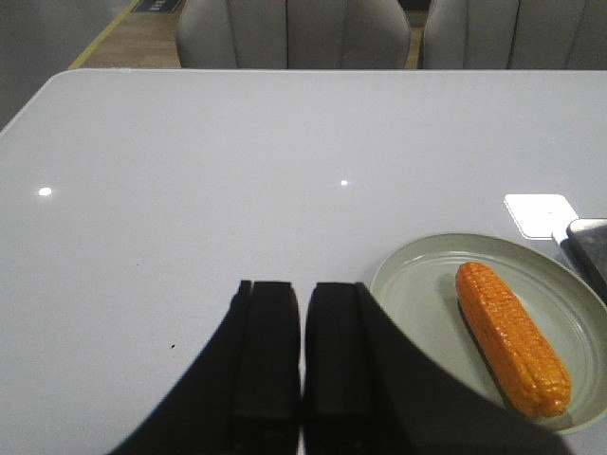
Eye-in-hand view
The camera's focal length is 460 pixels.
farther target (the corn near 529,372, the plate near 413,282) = the plate
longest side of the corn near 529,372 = 0.130 m
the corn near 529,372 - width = 0.043 m
